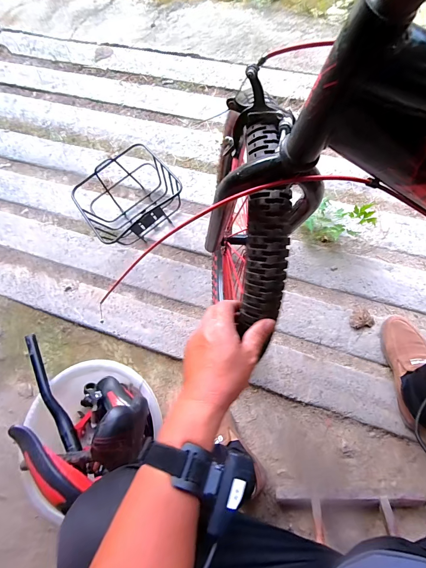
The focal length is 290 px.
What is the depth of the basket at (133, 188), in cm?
84.4
